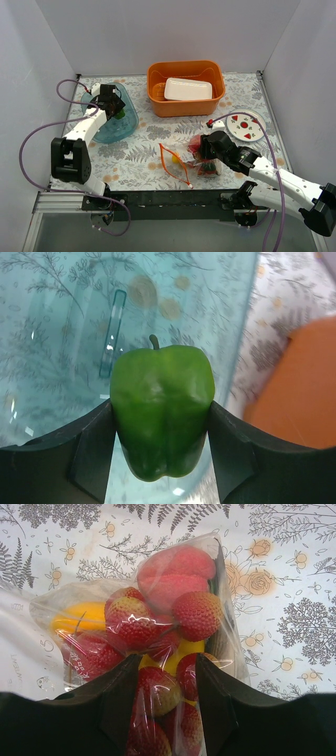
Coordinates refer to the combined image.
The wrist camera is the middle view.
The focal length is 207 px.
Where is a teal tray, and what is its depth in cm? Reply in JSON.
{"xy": [52, 330], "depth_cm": 23.0}
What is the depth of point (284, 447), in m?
0.07
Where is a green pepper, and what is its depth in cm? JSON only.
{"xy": [160, 410], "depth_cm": 11.9}
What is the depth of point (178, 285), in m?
0.27
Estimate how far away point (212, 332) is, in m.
0.29
